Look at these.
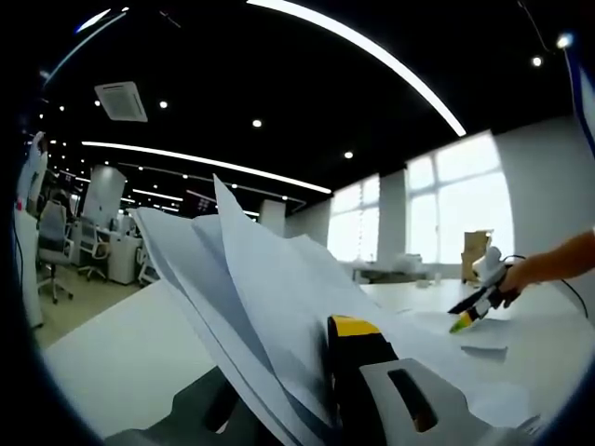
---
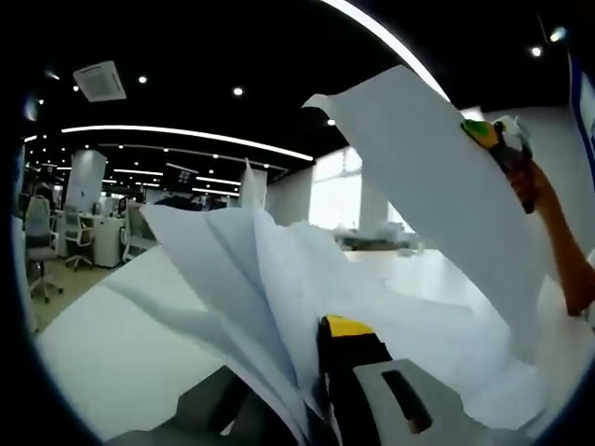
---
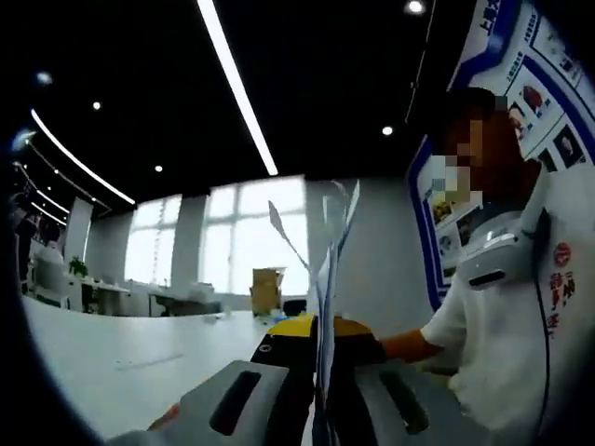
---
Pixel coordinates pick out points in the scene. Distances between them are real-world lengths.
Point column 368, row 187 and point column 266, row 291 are 2.11 metres apart.
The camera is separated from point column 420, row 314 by 2.00 metres.
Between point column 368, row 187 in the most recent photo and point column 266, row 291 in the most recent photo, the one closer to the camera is point column 266, row 291 in the most recent photo.
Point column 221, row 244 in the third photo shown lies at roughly 2.89 metres from the camera.
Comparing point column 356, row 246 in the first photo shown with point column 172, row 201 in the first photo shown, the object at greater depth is point column 172, row 201 in the first photo shown.
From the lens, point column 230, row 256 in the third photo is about 2.80 metres away.
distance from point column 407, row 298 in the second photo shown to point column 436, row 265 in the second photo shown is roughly 0.58 metres
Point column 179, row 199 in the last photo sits 3.35 metres from the camera.
